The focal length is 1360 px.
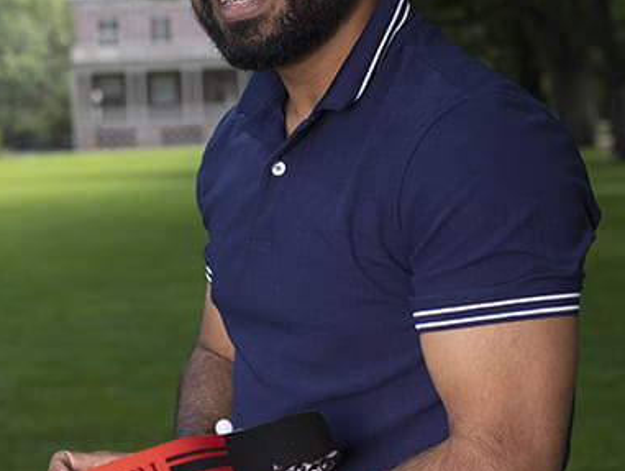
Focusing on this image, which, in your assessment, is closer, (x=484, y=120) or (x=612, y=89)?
(x=484, y=120)

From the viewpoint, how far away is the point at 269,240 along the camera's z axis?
6.63ft

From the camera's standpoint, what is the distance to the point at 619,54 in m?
40.6

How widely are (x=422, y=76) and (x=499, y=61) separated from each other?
50.7 meters

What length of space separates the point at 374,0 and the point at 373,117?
9.5 inches

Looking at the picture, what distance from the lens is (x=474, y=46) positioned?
5121 cm

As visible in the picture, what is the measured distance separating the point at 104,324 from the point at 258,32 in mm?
11183

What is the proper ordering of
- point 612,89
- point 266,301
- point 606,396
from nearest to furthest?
point 266,301
point 606,396
point 612,89

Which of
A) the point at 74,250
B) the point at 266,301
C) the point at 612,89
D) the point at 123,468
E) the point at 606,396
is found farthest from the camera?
the point at 612,89

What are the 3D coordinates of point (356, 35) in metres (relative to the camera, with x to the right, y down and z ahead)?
(0.06, -0.30, 2.07)

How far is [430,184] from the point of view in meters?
1.80

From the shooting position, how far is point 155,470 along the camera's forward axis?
1.73 metres

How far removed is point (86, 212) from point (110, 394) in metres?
19.8

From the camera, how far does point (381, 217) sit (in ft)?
6.12

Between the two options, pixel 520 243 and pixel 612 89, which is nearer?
pixel 520 243

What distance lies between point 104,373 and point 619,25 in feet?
143

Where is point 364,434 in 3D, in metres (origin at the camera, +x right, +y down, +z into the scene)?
(0.07, 0.28, 1.97)

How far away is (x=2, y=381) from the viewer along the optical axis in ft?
33.7

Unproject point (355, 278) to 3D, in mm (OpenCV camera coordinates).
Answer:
(58, 60, 1915)

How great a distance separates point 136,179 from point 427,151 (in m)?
43.3

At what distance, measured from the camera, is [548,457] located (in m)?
1.82

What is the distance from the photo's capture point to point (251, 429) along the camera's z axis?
1.81 meters
